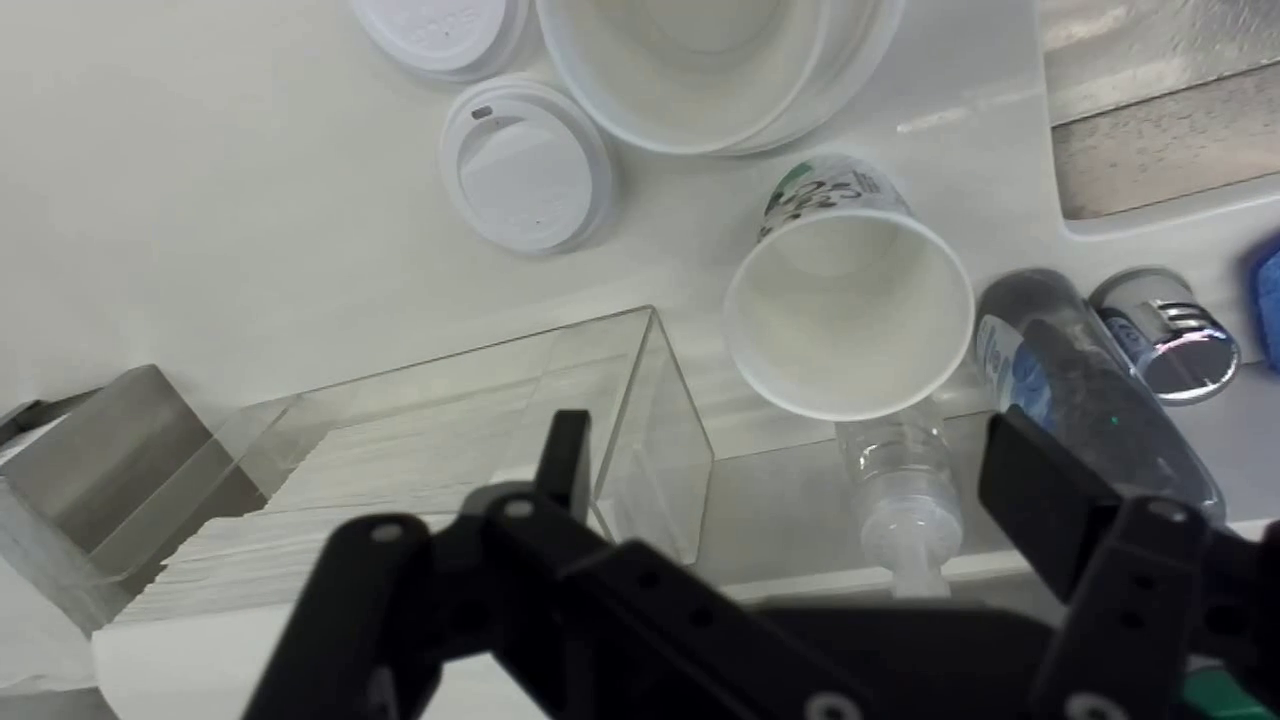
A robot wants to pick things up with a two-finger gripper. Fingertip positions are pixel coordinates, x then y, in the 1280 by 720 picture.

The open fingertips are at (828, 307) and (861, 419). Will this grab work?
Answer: Yes

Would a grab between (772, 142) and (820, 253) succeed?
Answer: Yes

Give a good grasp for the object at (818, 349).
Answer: [[762, 142], [811, 260]]

